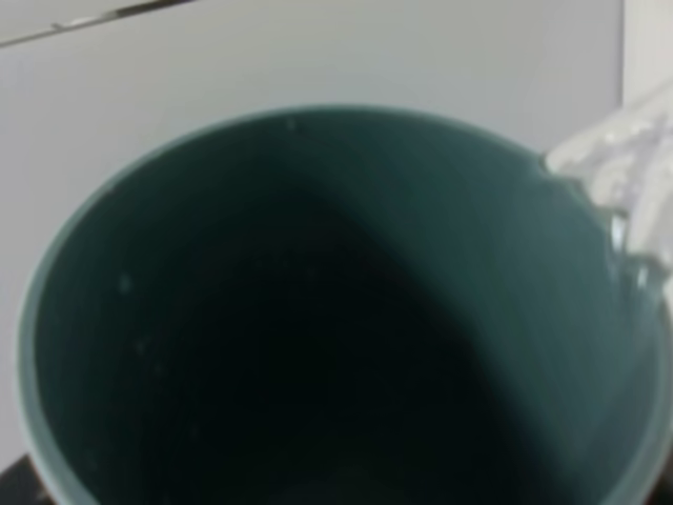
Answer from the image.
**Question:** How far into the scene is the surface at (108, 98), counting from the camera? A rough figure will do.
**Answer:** Approximately 353 mm.

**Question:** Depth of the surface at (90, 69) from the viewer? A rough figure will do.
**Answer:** Approximately 353 mm.

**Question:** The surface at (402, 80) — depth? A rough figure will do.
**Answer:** Approximately 357 mm.

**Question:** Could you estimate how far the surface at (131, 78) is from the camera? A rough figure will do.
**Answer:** Approximately 353 mm.

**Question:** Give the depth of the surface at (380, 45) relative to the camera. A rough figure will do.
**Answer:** Approximately 351 mm.

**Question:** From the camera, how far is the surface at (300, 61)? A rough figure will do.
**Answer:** Approximately 350 mm.

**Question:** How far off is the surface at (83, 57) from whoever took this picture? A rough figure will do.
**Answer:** Approximately 353 mm.

